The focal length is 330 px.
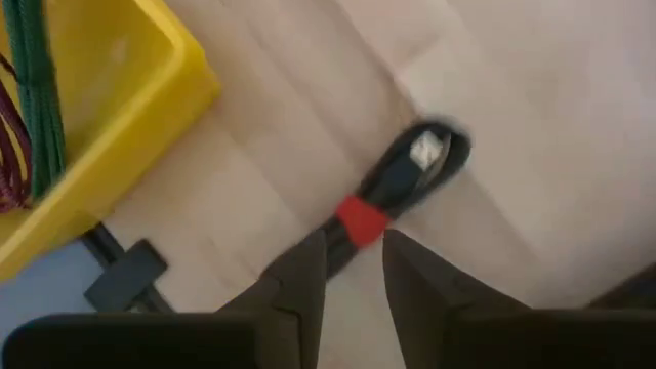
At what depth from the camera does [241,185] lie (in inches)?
7.93

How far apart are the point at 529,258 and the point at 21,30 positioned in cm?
27.2

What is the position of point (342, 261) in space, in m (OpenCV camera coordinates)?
(0.010, 0.039, 0.176)

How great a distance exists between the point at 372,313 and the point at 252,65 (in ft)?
0.537

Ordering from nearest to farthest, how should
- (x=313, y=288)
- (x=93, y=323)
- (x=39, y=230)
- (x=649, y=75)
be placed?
(x=93, y=323) < (x=313, y=288) < (x=39, y=230) < (x=649, y=75)

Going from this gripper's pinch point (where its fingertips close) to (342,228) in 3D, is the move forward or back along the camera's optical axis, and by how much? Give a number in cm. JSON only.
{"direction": "forward", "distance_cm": 6.2}

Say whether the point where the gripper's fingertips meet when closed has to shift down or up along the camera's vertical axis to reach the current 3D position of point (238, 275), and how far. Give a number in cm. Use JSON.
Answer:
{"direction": "down", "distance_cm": 3.7}

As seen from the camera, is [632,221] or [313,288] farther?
[632,221]

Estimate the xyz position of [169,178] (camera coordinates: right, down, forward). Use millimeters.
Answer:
(-97, -5, 206)

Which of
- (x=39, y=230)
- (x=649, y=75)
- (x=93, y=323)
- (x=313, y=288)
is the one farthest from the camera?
(x=649, y=75)

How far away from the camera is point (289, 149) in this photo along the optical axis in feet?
0.640

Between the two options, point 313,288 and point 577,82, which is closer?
point 313,288

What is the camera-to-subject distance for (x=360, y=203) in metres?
0.171

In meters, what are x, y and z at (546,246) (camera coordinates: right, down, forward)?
(0.125, 0.033, 0.185)

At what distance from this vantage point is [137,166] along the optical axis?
181 millimetres

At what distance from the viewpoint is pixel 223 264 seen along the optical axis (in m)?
0.210

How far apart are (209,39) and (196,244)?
0.408 ft

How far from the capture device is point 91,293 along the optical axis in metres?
0.216

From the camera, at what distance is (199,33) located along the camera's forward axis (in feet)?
0.632

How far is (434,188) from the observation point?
0.169m

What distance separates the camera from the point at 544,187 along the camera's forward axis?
0.181 meters

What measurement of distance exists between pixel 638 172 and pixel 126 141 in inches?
9.94

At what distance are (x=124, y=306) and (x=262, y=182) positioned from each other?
0.402 feet

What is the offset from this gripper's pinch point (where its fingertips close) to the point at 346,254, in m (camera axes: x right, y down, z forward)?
(0.001, 0.017, 0.064)

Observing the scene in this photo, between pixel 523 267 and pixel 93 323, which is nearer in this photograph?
pixel 93 323

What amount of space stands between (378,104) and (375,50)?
0.095 feet

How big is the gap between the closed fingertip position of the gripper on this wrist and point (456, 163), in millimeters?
86
